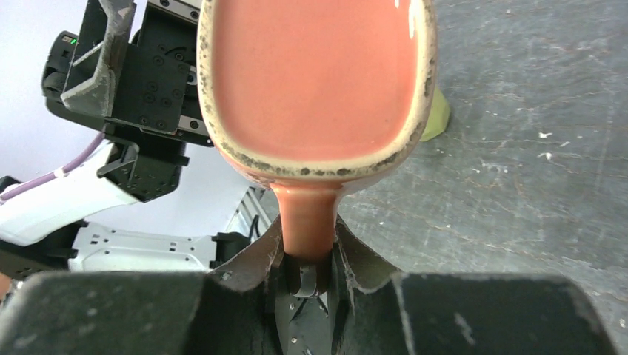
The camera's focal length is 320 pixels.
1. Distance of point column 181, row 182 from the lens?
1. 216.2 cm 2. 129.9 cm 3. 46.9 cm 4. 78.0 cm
4.
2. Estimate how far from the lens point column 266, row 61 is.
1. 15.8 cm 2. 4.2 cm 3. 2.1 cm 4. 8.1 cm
4.
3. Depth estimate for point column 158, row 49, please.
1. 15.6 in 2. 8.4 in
2.
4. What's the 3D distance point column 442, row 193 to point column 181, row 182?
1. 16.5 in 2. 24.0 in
2.
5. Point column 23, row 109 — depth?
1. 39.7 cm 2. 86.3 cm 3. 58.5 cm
3.
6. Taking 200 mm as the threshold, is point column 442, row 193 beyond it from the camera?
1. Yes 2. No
1.
